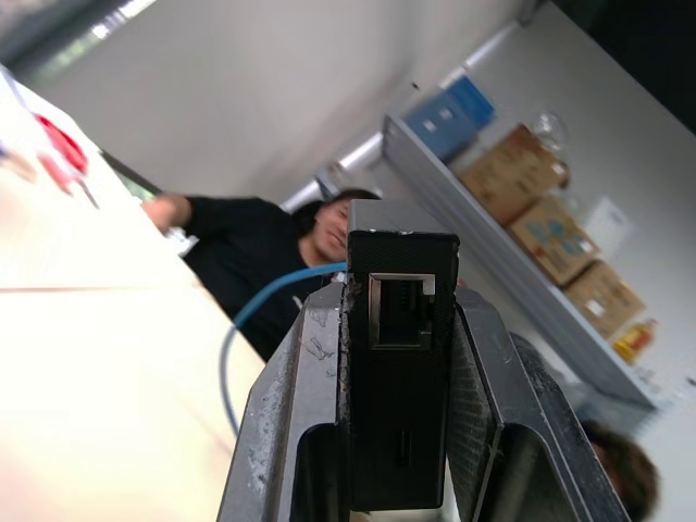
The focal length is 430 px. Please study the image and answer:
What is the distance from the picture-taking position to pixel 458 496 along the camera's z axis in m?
0.076

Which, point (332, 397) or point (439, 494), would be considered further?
point (439, 494)

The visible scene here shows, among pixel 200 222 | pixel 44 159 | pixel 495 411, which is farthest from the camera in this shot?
pixel 200 222

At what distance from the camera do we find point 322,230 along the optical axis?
103.0 cm

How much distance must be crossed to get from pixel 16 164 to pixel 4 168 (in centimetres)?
2.8

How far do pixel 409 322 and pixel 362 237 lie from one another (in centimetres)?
1.9

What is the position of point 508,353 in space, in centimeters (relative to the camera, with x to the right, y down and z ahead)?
(2.7, 1.5, 7.2)

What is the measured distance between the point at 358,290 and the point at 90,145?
29.73 inches

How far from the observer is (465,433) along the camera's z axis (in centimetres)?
7.2

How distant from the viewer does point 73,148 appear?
590 millimetres

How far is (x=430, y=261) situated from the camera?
0.082 m

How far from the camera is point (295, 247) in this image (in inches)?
41.94

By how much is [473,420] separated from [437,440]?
0.83 inches

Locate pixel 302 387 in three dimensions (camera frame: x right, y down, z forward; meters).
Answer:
(-0.007, 0.019, 0.064)

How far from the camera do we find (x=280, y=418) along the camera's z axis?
2.44 inches

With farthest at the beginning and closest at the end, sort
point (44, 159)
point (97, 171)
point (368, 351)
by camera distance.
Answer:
point (97, 171) → point (44, 159) → point (368, 351)

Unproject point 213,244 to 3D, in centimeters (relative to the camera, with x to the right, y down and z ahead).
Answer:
(-31.9, -4.5, 101.9)

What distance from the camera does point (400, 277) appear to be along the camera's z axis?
0.271ft

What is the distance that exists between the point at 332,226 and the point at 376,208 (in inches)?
35.92

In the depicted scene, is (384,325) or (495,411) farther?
(384,325)

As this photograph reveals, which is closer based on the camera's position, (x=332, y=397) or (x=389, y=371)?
(x=332, y=397)

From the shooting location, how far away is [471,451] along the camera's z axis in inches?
2.69

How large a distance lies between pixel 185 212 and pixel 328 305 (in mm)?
918
